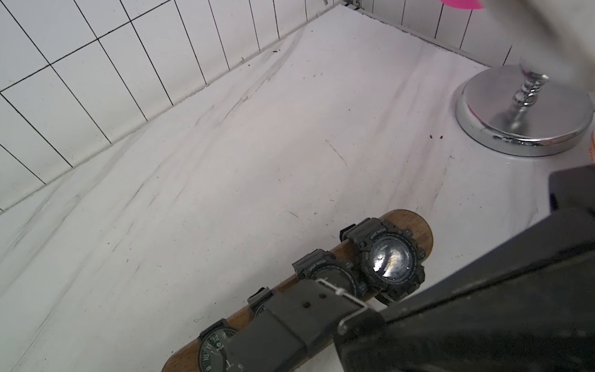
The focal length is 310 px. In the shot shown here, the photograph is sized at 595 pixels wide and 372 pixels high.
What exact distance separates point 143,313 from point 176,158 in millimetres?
200

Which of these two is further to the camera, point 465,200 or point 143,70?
point 143,70

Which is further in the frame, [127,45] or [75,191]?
[127,45]

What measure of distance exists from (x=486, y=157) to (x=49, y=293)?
1.837 feet

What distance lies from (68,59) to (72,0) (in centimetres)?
7.8

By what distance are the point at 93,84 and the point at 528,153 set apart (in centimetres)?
62.6

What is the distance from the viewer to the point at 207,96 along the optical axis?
0.481 m

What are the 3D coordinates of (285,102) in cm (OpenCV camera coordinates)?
(-2.1, -11.9, 48.3)

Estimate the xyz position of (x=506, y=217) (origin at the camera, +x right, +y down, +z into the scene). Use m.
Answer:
(0.242, 0.037, 0.394)

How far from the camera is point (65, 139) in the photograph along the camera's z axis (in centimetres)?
41.8

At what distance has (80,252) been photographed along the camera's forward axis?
33.3cm

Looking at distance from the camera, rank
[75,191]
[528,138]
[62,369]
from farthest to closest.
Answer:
1. [528,138]
2. [75,191]
3. [62,369]

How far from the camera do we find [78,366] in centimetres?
26.8

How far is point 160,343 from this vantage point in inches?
11.24

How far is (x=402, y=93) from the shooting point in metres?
0.503

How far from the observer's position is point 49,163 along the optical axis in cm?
39.7

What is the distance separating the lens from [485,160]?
1.441 feet
